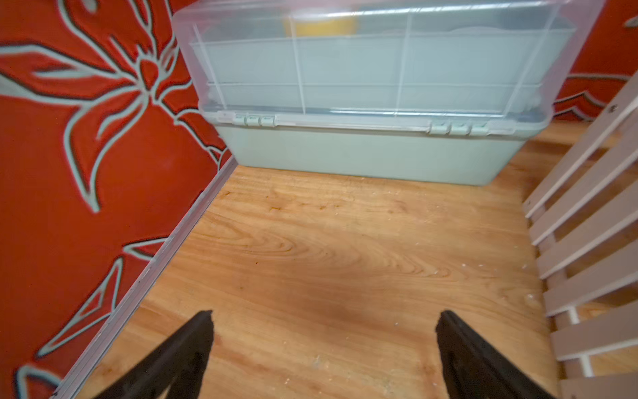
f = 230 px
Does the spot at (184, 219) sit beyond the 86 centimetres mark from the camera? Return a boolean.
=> False
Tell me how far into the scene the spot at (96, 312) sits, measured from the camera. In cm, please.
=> 30.2 centimetres.
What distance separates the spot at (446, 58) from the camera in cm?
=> 21.4 centimetres.
